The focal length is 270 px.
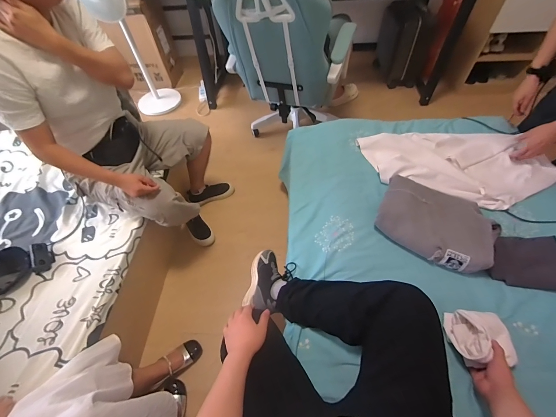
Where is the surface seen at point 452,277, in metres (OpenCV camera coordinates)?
(0.545, 0.217, 0.841)

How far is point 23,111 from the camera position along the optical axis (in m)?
0.783

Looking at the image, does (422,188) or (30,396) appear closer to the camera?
(30,396)

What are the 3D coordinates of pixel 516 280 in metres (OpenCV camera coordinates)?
(0.742, 0.223, 0.838)

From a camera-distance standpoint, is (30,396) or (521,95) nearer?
(30,396)

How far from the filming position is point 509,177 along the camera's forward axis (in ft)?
3.804

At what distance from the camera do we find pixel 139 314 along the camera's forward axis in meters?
1.180

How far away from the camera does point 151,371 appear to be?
950 millimetres

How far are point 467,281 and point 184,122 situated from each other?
1233mm

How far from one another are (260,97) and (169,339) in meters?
1.391

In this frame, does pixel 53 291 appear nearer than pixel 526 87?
Yes

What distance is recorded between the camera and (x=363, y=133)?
4.305 feet

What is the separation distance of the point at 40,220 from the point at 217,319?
85.2cm

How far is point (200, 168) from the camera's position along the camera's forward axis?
57.51 inches

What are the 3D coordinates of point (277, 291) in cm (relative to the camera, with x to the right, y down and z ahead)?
(-0.1, 26.2, 84.9)

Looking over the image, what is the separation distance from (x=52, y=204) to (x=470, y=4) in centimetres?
281.2

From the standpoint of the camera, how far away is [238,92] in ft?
8.055

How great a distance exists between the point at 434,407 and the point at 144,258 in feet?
3.941

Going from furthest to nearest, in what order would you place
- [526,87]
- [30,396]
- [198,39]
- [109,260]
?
1. [198,39]
2. [526,87]
3. [109,260]
4. [30,396]

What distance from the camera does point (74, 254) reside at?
1012mm

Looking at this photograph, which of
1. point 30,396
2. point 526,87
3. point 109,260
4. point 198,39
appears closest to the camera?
point 30,396

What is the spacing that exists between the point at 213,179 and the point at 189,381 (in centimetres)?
109.0

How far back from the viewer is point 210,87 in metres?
2.170
